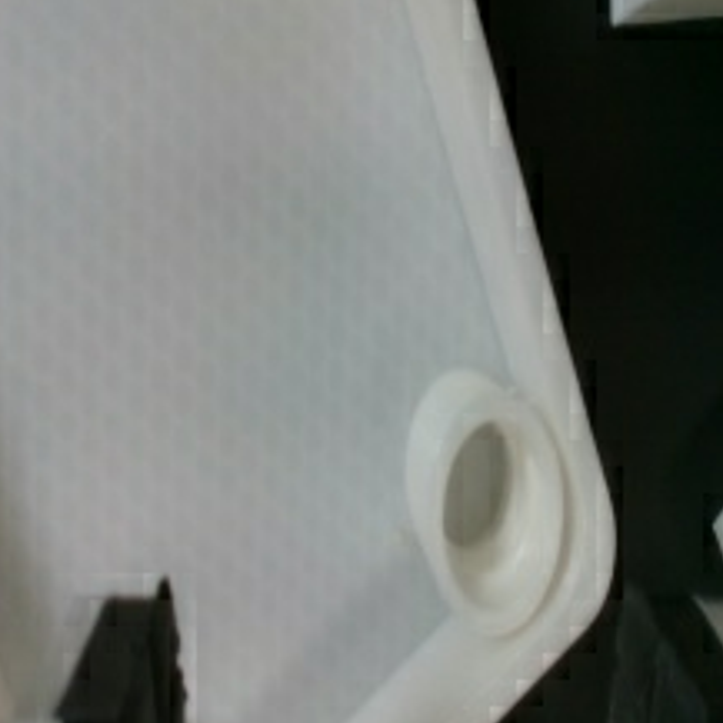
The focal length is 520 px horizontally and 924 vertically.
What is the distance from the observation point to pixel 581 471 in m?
0.155

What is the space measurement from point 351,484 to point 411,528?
0.063 ft

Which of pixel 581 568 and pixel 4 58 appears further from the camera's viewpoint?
pixel 581 568

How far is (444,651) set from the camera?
0.510 ft

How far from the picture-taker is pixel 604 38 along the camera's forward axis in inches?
5.92

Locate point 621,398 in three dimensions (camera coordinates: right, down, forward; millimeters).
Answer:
(78, 6, 159)

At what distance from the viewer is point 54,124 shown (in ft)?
0.436

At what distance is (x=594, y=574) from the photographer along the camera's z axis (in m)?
0.158

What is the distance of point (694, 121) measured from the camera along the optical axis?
0.156 meters

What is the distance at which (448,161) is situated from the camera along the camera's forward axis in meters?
0.146

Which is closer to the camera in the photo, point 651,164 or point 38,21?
point 38,21

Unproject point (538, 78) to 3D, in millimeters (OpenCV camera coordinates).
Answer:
(50, -45, 149)

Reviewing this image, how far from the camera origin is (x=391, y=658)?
15.5cm

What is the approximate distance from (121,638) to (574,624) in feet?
0.427

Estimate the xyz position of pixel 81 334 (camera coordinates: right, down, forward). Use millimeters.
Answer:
(-73, -4, 137)

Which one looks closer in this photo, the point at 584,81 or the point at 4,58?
the point at 4,58

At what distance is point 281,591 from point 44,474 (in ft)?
0.211

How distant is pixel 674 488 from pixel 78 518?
173 millimetres

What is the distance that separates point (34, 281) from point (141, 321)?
0.087 feet

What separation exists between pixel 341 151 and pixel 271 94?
0.020 meters

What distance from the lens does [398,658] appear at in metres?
0.155
